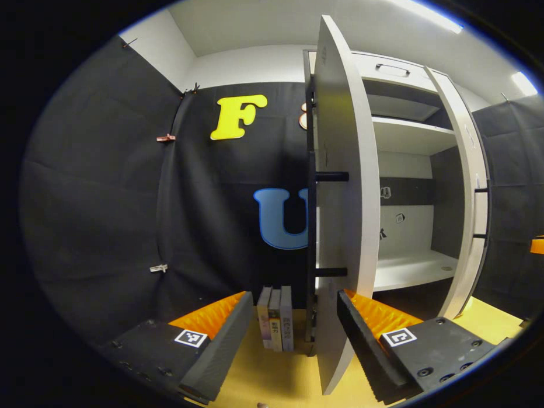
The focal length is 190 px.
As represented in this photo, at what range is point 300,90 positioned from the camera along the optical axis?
908mm

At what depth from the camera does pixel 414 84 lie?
32.0 cm

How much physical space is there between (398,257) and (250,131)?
933mm

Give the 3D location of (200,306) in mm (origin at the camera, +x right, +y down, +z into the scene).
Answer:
(-422, 640, 848)

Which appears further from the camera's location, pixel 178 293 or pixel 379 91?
pixel 178 293

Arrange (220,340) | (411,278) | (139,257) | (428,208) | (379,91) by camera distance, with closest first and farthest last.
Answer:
(220,340) < (411,278) < (379,91) < (428,208) < (139,257)

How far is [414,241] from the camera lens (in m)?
0.569

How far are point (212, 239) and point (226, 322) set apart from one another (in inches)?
32.58

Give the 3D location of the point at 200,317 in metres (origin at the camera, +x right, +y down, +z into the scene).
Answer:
(-0.051, 0.085, 0.098)

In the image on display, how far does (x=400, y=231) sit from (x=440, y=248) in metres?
0.209

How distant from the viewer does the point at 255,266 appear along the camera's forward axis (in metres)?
0.879

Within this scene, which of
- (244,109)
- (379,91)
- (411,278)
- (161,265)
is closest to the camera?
(411,278)

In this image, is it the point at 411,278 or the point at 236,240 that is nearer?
the point at 411,278

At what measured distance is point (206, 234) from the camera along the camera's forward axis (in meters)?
0.868

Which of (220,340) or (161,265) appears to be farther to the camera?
(161,265)

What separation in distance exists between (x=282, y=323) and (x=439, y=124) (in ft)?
3.458

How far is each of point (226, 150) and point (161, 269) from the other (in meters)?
0.743

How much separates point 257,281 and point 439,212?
0.920 m

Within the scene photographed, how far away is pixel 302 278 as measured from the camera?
0.880 m

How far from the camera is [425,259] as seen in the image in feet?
1.513

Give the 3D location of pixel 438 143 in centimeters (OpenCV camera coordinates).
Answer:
(55.0, -23.9, 40.8)

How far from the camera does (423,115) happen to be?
0.486m

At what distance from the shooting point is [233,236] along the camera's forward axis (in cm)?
87.4
